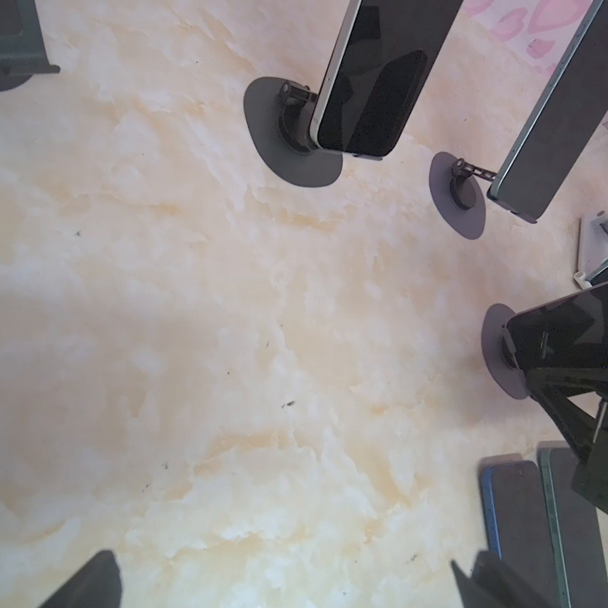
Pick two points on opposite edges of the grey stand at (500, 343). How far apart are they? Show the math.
Physical size: about 8.2 cm
Endpoints: (494, 304), (508, 395)
Apparent size = sqrt((508 - 494)^2 + (395 - 304)^2) = 92 px
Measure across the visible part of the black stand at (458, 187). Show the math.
Physical size: about 6.6 cm
Endpoints: (449, 224), (466, 161)
Apparent size = sqrt((466 - 449)^2 + (224 - 161)^2) = 65 px
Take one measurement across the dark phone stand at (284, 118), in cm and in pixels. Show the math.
Physical size: about 8.3 cm
Endpoints: (268, 77), (312, 187)
Apparent size = sqrt((312 - 268)^2 + (187 - 77)^2) = 118 px
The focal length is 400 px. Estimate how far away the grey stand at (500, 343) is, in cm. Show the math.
Depth = focal length * physical size / apparent size = 400 * 8.2 / 92 = 35.7 cm
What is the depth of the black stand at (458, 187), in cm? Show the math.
Depth = focal length * physical size / apparent size = 400 * 6.6 / 65 = 40.6 cm
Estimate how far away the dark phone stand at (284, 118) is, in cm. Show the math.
Depth = focal length * physical size / apparent size = 400 * 8.3 / 118 = 28.1 cm
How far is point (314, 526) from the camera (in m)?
0.234
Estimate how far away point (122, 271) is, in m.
0.209
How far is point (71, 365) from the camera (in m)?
0.187
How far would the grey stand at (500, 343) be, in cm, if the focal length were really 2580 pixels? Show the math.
Depth = focal length * physical size / apparent size = 2580 * 8.2 / 92 = 230.0 cm
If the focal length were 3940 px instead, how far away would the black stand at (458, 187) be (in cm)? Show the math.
Depth = focal length * physical size / apparent size = 3940 * 6.6 / 65 = 400.1 cm
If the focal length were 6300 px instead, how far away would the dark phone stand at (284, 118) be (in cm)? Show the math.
Depth = focal length * physical size / apparent size = 6300 * 8.3 / 118 = 443.1 cm
